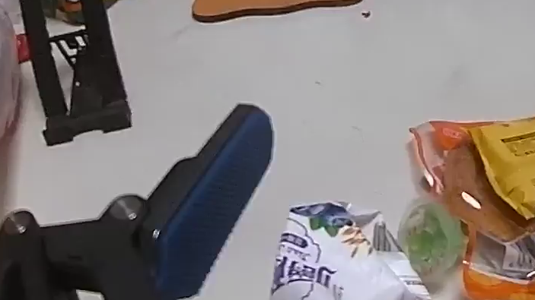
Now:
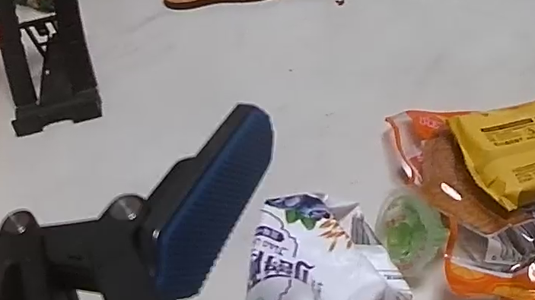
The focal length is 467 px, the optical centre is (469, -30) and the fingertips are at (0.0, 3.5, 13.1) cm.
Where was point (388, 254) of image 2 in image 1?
[409, 261]
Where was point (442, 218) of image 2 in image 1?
[462, 226]
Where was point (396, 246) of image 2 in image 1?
[416, 253]
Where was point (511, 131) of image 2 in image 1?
[530, 142]
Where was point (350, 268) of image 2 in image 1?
[370, 273]
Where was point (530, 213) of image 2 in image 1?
out of view
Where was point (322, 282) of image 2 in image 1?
[343, 286]
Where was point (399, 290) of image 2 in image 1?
[418, 295]
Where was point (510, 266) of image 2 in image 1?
[526, 273]
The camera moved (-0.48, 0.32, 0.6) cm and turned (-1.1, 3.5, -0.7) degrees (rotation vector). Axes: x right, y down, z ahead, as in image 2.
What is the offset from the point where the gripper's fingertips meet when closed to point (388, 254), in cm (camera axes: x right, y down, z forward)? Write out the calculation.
Match in image 1: (409, 261)
Lens distortion: too large to triangulate
Depth ≈ 20.2 cm
Right of the camera ≈ -4.1 cm
Down from the camera ≈ 14.4 cm
Offset = (right, down, depth) - fingertips = (-4.1, 14.4, 20.2) - (0.0, 3.5, 13.1) = (-4.1, 10.9, 7.1) cm
Between the fingers? no
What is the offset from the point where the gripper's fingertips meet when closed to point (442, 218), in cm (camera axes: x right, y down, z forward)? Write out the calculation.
Match in image 1: (462, 226)
Lens distortion: too large to triangulate
Depth ≈ 21.1 cm
Right of the camera ≈ -1.3 cm
Down from the camera ≈ 12.5 cm
Offset = (right, down, depth) - fingertips = (-1.3, 12.5, 21.1) - (0.0, 3.5, 13.1) = (-1.3, 9.0, 8.0) cm
Between the fingers? no
